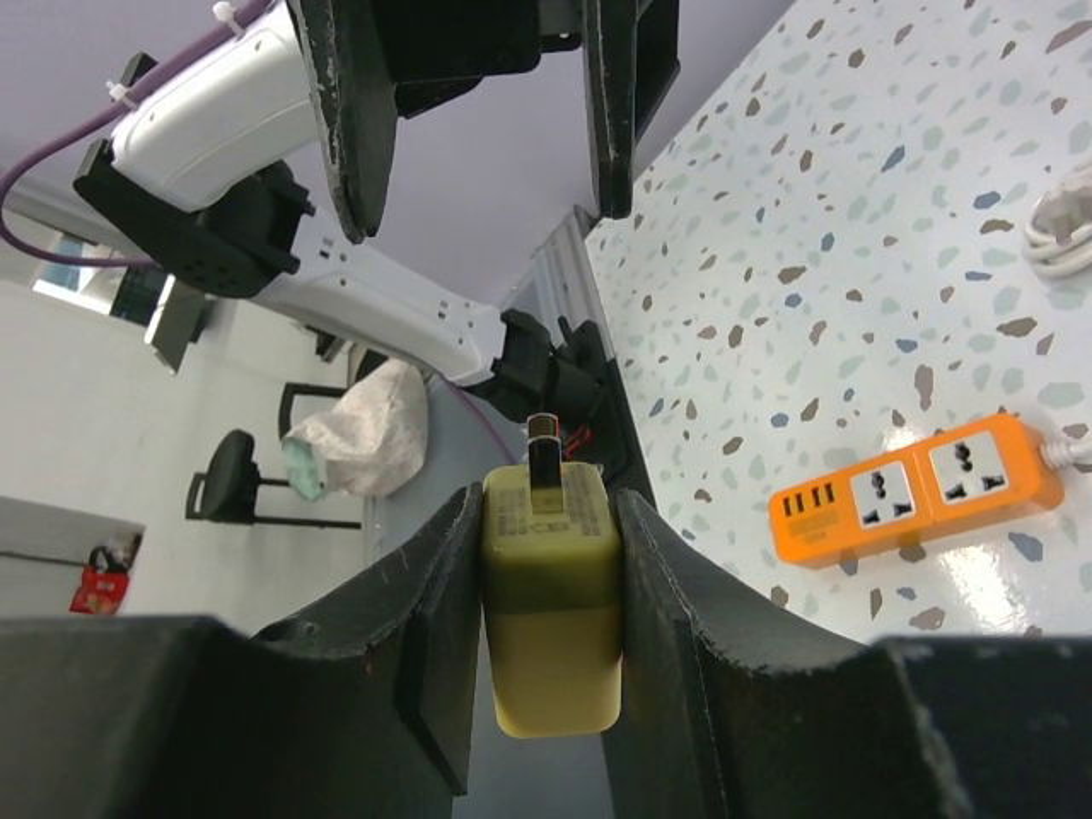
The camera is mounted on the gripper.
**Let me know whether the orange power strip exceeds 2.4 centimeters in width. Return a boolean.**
true

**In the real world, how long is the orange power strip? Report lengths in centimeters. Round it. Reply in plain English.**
I'd guess 16 centimeters.

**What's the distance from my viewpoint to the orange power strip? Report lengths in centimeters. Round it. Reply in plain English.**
It's 36 centimeters away.

